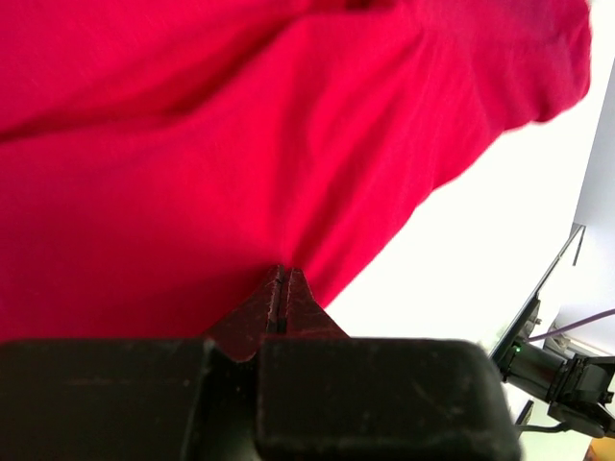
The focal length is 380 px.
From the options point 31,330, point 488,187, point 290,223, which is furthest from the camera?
point 488,187

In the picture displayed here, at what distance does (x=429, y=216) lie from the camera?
0.230 meters

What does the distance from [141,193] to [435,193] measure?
177mm

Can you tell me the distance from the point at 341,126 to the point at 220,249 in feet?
0.212

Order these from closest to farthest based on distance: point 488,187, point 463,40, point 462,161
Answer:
point 463,40 < point 462,161 < point 488,187

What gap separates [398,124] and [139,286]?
120 mm

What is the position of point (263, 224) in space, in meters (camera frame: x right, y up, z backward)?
(-0.013, 0.003, -0.133)

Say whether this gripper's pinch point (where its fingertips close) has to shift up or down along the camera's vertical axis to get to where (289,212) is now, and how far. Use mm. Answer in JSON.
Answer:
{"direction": "up", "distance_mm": 25}

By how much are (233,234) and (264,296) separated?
0.086 ft

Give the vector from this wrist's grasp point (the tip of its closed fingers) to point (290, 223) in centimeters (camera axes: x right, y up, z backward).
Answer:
(0.2, 2.1, 0.8)

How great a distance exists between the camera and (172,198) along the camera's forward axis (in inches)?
4.25

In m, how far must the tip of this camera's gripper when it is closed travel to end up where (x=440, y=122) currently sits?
0.116

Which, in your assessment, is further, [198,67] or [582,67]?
[582,67]

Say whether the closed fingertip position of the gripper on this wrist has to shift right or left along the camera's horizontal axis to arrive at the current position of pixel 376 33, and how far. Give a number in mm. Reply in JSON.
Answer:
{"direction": "right", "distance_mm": 34}

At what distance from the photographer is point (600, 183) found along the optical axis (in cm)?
58.0

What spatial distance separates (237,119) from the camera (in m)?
0.114

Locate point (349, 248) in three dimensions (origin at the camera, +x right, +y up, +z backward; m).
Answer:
(0.022, -0.006, -0.166)

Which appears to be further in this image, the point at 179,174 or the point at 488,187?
the point at 488,187

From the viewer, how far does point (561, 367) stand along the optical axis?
0.476 m

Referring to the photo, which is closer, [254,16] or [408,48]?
[254,16]

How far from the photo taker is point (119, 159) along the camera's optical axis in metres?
0.094

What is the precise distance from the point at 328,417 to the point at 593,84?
1.698 ft

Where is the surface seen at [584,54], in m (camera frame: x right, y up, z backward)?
(0.221, 0.140, -0.290)

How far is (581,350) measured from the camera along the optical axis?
0.728m

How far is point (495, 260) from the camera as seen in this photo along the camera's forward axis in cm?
35.6

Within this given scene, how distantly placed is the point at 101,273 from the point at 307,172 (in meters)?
0.075

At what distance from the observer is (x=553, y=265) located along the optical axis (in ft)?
1.925
